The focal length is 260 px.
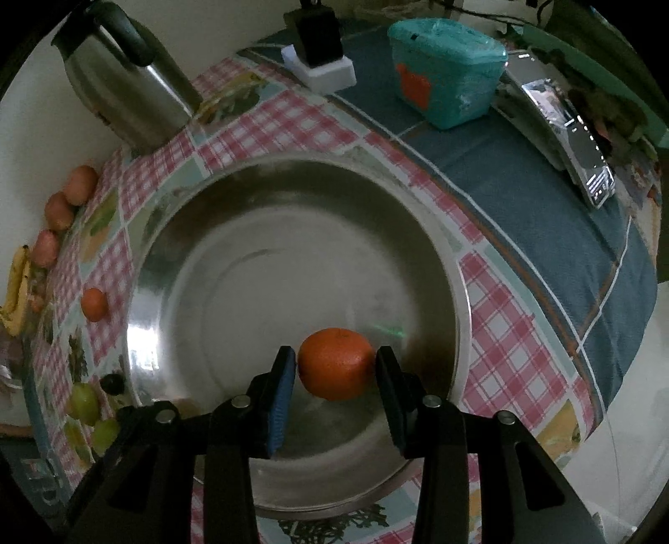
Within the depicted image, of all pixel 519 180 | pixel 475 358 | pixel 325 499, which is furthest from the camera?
pixel 519 180

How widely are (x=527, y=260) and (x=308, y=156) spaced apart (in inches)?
6.42

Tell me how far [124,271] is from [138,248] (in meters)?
0.031

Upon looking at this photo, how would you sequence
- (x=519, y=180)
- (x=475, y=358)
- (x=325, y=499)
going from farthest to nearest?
(x=519, y=180) > (x=475, y=358) > (x=325, y=499)

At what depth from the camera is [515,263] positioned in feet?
0.460

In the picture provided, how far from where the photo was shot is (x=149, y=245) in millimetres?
160

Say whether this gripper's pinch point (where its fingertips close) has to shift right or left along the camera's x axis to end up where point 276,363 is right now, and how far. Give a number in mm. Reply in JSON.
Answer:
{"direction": "left", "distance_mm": 25}

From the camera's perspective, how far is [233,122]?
219 mm

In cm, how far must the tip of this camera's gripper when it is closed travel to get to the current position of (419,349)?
4.7

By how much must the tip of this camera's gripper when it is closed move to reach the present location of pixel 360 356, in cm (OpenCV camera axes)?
(1.1, -0.5, -1.6)

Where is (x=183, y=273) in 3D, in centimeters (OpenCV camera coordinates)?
(-12.0, -1.1, 18.0)

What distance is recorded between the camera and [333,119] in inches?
7.64

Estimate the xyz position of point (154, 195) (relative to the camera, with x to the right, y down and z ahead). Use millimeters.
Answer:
(-197, -102, 219)

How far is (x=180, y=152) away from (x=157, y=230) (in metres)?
0.136

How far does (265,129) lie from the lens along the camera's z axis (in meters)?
0.206

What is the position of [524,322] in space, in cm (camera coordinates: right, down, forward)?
(12.3, 2.3, 13.0)

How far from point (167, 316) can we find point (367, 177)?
0.180 metres

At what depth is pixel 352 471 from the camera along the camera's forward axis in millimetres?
118

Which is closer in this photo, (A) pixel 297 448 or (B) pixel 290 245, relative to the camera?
(A) pixel 297 448

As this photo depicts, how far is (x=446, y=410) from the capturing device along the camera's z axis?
6.9 centimetres

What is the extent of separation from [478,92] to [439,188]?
0.316 feet

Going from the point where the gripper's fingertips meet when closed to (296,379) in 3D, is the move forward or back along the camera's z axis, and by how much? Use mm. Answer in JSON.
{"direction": "forward", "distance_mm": 23}

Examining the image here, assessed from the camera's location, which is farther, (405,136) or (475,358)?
(405,136)

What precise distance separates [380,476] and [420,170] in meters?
0.198

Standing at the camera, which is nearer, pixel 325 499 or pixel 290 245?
pixel 325 499

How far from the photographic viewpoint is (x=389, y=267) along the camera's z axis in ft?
0.494

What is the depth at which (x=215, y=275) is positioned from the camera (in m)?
0.178
